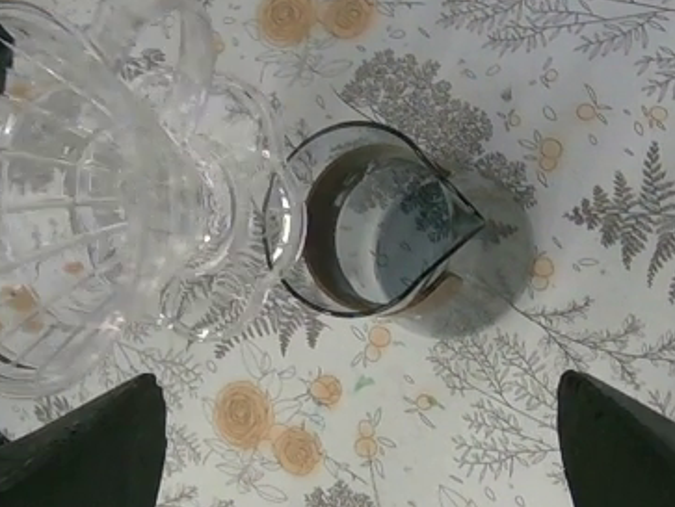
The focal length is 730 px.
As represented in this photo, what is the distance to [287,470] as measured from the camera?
16.20 inches

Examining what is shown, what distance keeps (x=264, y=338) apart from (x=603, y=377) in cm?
18.9

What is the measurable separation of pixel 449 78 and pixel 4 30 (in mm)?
242

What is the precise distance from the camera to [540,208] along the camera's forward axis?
1.201ft

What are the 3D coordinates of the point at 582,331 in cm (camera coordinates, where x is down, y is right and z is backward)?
(3.8, 12.0, -35.1)

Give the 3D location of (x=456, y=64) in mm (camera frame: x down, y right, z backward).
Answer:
(-100, 64, -392)

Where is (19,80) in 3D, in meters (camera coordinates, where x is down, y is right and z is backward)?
(-0.049, -0.090, -0.212)

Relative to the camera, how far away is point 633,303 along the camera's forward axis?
34.3 cm

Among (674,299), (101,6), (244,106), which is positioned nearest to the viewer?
(674,299)

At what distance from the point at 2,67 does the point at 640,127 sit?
0.28 meters

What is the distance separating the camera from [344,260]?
0.41 m

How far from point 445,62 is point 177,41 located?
18.0 centimetres

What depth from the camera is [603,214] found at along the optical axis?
13.87 inches

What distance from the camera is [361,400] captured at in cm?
39.7

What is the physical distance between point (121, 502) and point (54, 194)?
0.13 m

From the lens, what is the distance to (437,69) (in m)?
0.40

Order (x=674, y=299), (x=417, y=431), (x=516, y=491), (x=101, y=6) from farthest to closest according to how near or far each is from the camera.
(x=101, y=6)
(x=417, y=431)
(x=516, y=491)
(x=674, y=299)

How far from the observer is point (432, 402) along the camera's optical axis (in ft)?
1.24

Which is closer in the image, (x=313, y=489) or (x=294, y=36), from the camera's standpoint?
(x=313, y=489)

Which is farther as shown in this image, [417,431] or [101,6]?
[101,6]

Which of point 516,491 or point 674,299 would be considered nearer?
point 674,299

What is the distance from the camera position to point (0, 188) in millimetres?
226

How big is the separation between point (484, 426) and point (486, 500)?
0.04 m
